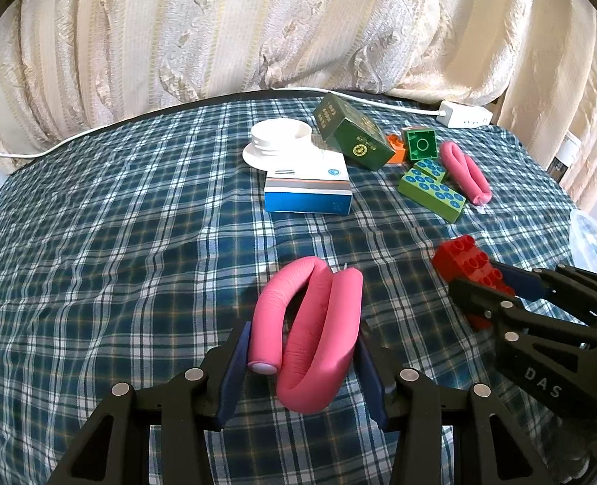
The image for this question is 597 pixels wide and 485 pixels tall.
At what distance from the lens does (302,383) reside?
0.089m

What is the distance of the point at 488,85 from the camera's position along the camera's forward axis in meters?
0.293

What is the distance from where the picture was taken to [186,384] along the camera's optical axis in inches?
2.61

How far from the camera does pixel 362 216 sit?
191mm

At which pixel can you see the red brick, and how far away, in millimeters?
(462,259), 143 millimeters

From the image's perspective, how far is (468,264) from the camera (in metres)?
0.137

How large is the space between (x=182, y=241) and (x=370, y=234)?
132mm

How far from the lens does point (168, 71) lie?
12.51 inches

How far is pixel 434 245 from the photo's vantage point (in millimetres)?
176

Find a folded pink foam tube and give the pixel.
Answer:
(320, 309)

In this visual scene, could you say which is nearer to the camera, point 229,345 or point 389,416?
point 389,416

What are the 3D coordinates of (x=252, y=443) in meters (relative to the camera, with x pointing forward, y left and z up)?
(0.090, 0.021, -0.092)

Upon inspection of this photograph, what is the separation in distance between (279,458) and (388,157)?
243 millimetres

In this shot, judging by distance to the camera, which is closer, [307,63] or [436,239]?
[436,239]

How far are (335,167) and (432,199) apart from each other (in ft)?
0.288

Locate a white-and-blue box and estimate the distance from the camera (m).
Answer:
(308,184), 0.184 m

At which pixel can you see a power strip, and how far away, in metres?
(464,115), 0.357 metres

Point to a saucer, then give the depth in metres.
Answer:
[256,159], 0.198 metres

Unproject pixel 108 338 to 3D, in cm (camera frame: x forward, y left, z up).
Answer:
(11.4, 11.4, -5.5)

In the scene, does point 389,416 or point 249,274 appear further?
point 249,274

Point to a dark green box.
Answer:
(354, 136)

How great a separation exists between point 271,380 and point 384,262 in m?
0.103

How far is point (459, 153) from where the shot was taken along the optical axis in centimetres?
22.8
